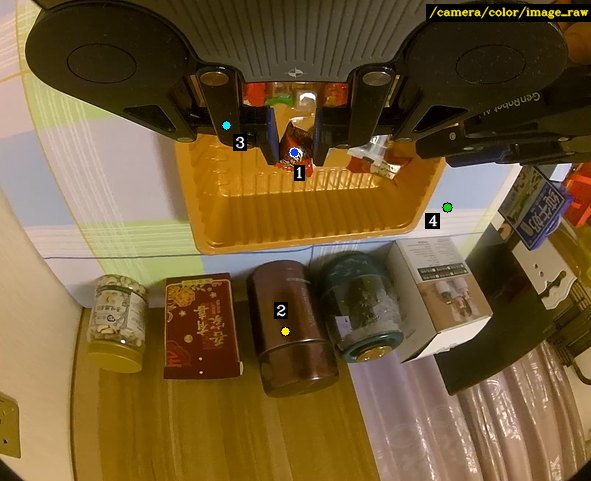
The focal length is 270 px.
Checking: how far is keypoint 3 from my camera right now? 79 mm
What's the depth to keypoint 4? 419 mm
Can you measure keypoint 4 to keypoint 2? 328 mm
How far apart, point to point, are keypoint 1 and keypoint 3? 56 mm
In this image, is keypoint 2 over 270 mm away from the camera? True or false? true
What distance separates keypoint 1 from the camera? 131 mm
